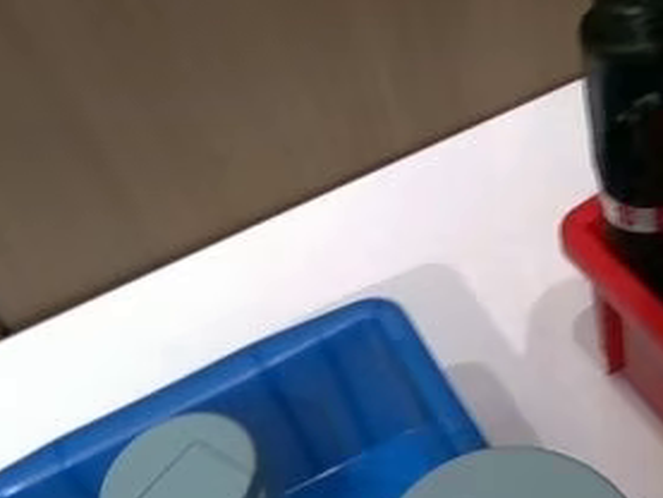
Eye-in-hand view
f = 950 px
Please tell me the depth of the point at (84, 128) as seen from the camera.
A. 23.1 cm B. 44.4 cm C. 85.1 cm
B. 44.4 cm
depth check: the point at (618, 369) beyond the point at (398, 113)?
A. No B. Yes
A. No
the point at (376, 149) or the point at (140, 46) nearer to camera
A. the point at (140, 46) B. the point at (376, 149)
A. the point at (140, 46)
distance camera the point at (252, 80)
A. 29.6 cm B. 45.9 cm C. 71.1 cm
B. 45.9 cm
